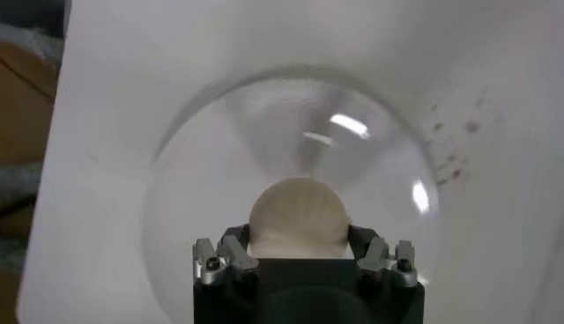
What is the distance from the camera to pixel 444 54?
1.201 feet

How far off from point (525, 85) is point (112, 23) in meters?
0.525

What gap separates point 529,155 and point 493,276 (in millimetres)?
172

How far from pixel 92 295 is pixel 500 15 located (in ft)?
2.068

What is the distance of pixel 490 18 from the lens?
367 millimetres

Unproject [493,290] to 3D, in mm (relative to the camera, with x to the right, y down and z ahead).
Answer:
(261, 159, 359)

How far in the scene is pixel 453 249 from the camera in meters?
0.402

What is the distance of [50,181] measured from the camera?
1.111 feet

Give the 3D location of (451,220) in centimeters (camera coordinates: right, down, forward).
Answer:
(23.2, 8.0, 40.0)

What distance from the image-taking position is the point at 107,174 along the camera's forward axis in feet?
1.127

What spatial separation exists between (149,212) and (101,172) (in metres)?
0.073

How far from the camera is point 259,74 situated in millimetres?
343

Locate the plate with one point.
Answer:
(265,114)

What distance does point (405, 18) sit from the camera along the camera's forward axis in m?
0.353

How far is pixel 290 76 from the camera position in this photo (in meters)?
0.347
